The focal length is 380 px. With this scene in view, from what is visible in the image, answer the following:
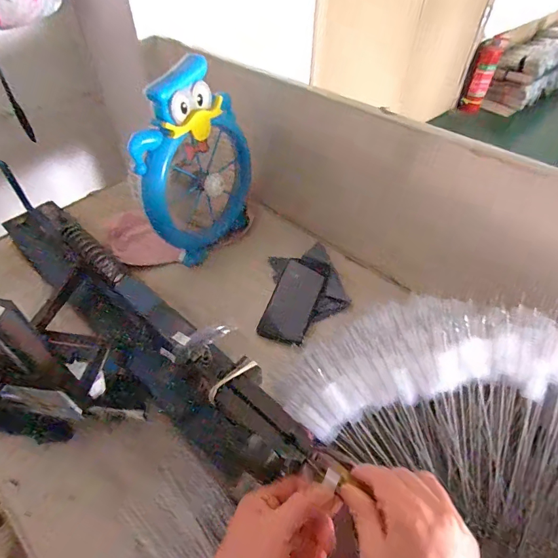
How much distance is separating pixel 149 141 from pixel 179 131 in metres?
0.044

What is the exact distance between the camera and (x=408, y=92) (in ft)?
8.046

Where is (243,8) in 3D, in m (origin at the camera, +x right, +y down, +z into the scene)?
(-0.110, -0.849, 1.200)

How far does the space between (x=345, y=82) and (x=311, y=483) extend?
2156mm

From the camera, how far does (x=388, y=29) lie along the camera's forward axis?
1951 millimetres

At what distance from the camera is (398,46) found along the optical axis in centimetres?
204.2

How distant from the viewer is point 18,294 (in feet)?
2.012

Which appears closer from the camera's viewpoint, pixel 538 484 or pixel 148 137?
pixel 538 484

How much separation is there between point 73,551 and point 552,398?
52.9cm

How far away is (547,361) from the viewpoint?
364 mm

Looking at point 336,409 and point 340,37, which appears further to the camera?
point 340,37

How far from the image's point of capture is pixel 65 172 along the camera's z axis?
1221mm

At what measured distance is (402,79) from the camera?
218.0 cm

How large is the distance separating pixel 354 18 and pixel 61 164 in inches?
59.52

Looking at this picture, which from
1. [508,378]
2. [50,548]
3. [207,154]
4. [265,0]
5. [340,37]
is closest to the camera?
[508,378]

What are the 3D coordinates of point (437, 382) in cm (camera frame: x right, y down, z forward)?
(16.0, 10.4, 38.5)

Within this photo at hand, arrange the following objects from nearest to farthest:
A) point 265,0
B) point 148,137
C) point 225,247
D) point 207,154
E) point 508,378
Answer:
point 508,378 → point 148,137 → point 207,154 → point 225,247 → point 265,0

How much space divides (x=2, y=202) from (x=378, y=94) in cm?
193.5

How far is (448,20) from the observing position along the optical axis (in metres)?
2.181

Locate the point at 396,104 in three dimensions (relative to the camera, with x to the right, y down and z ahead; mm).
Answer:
(700, -1039, 2275)

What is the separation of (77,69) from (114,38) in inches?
5.20

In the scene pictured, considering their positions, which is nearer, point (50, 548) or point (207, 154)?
point (50, 548)

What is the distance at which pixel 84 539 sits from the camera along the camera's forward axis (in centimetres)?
43.0
